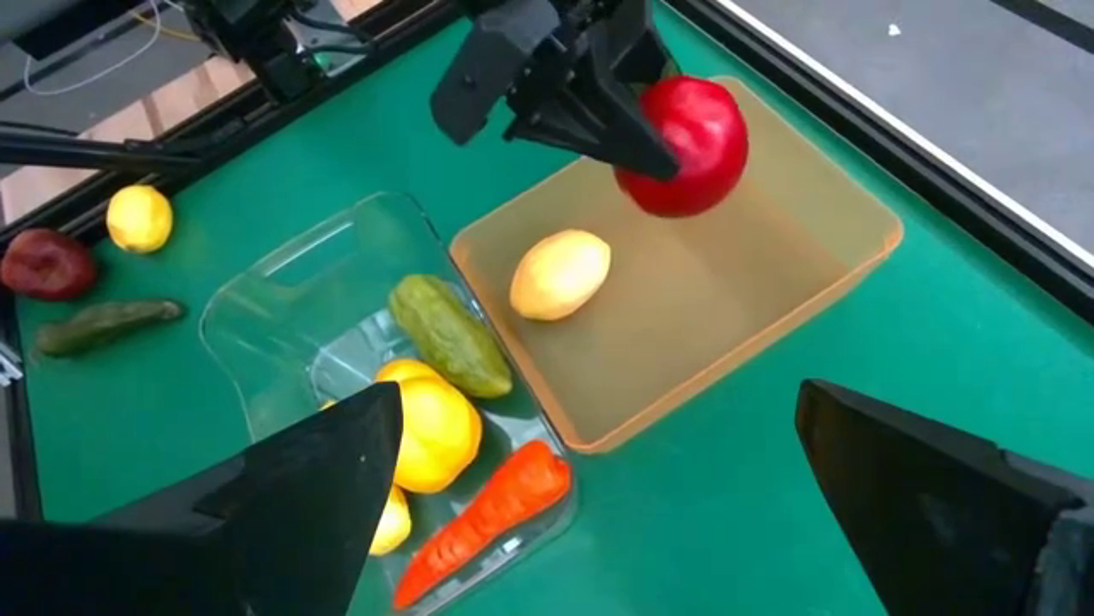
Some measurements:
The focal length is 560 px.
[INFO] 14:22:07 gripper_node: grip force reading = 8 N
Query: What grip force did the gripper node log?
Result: The gripper node logged a grip force of 8 N.
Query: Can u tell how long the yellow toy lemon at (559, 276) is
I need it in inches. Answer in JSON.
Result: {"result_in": 3.2}
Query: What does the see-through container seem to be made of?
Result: Clear plastic
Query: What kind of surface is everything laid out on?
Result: A green tabletop with a dark frame
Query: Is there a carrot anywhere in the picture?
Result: Yes, there is a carrot.
